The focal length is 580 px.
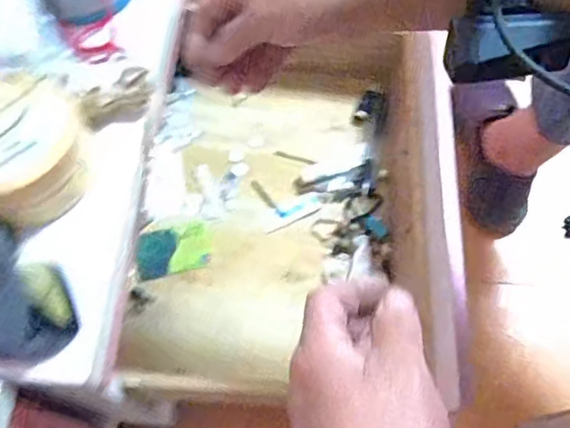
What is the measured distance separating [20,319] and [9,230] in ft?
0.199

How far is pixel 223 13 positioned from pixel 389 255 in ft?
1.154

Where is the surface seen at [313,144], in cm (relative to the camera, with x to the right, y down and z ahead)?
(3.5, -8.3, 70.3)

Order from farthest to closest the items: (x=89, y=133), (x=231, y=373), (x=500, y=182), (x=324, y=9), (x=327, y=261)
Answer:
(x=500, y=182) > (x=327, y=261) > (x=231, y=373) > (x=89, y=133) > (x=324, y=9)

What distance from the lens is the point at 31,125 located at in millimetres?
382

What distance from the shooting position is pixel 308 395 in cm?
23.1

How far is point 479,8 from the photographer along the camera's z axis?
12.74 inches

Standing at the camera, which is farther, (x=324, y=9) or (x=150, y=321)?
(x=150, y=321)

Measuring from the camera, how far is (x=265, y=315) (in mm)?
615

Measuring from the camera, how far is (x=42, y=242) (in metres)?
0.390

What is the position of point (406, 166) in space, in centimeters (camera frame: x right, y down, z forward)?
(13.3, -5.2, 63.8)

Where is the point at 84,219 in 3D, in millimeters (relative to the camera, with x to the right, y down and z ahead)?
(-142, 4, 411)

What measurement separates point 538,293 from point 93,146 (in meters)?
0.570

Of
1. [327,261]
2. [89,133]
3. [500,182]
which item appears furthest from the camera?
[500,182]

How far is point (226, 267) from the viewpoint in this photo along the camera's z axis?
628 mm

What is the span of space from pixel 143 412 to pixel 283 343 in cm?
15.3

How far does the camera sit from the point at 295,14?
1.161ft

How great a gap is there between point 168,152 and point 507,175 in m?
0.408

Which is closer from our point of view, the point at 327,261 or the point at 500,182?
the point at 327,261

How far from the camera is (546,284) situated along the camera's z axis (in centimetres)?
72.7

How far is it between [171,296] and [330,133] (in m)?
0.277

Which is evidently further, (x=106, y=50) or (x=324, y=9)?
(x=106, y=50)

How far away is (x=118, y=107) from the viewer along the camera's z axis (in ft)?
1.397
